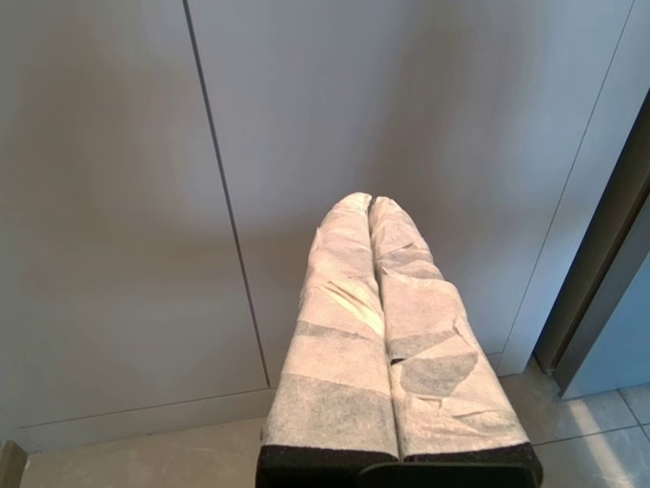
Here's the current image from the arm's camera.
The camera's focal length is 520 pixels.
Operator: Is the camera more than 200 mm away from the point at (77, 215)? (yes/no)
Robot: yes
Operator: Is the camera more than 300 mm away from the cabinet doors located at (133, 149)? (yes/no)
Robot: yes
Operator: Is the camera more than 300 mm away from the point at (22, 211)? (yes/no)
Robot: yes
Operator: Is the camera more than 1000 mm away from the point at (615, 111)? (yes/no)
Robot: no
